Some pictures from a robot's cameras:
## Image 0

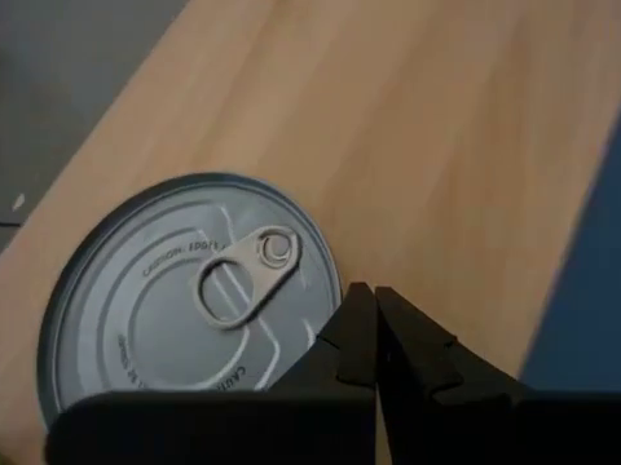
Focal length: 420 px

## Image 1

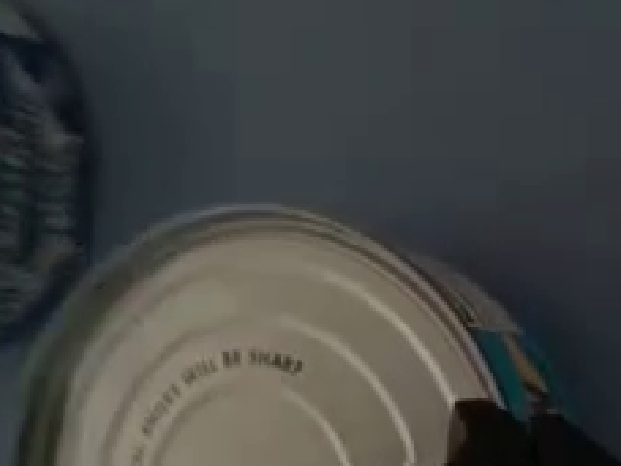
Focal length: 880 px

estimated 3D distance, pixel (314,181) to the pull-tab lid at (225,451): 6.4 cm
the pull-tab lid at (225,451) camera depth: 12.5 cm
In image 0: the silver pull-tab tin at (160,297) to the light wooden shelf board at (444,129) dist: 11.0 cm
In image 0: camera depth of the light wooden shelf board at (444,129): 14.8 cm
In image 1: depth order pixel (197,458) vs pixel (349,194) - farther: pixel (349,194)
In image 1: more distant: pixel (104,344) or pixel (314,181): pixel (314,181)
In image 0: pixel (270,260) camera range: 12.5 cm
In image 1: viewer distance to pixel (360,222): 16.8 cm
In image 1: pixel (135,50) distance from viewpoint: 19.7 cm
